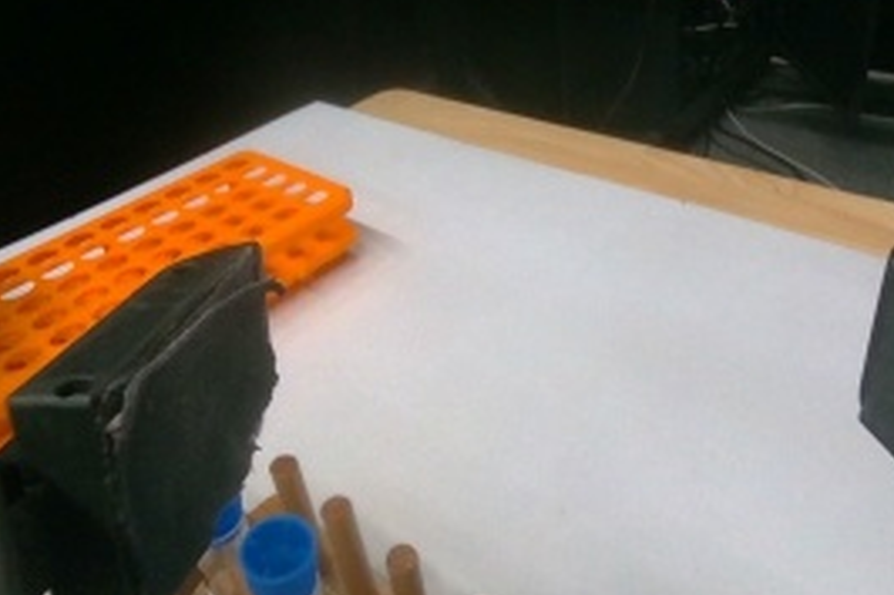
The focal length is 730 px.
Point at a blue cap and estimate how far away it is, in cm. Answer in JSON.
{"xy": [277, 546], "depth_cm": 15.8}
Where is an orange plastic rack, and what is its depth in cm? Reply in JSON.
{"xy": [25, 304], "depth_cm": 39.1}
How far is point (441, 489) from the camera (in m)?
0.320
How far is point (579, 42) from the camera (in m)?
1.668
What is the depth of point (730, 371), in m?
0.360
